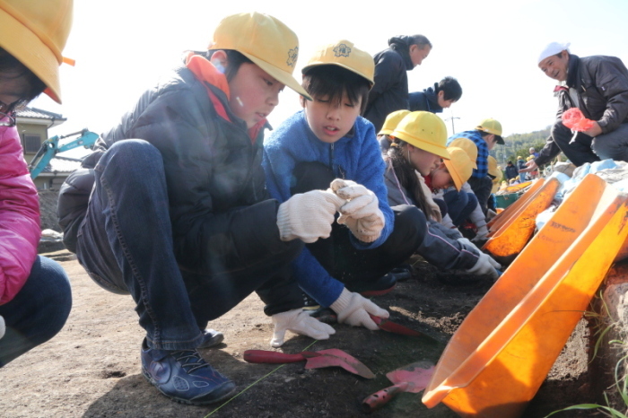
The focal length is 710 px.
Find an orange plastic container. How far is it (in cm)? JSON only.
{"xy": [520, 224], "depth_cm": 262.4}
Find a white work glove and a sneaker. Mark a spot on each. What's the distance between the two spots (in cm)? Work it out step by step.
White work glove: at (298, 326), depth ≈ 164.0 cm
Sneaker: at (185, 376), depth ≈ 131.8 cm
Offset in the image plane ≈ 20.6 cm
Depth offset = 164.0 - 131.8 = 32.2 cm
Distance = sqrt(offset in the image plane^2 + depth offset^2) = sqrt(20.6^2 + 32.2^2) = 38.2 cm
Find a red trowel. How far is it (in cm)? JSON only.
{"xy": [311, 360], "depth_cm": 148.3}
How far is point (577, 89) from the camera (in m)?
3.156
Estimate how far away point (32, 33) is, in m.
1.168
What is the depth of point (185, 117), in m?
1.381
